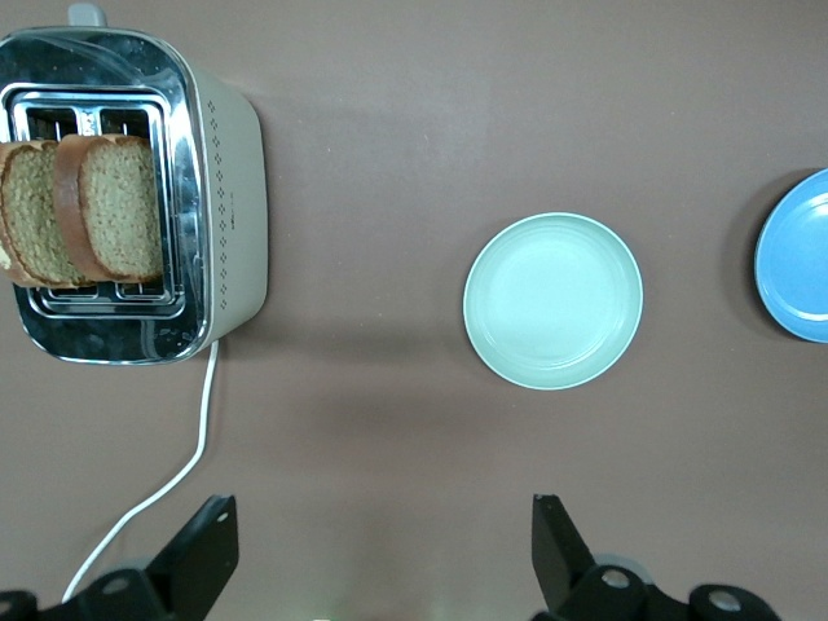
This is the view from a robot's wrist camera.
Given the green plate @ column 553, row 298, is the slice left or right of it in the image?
Left
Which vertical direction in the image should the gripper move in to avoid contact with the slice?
Down
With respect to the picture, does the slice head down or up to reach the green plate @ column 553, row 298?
Down
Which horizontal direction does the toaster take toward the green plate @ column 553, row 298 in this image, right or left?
Right
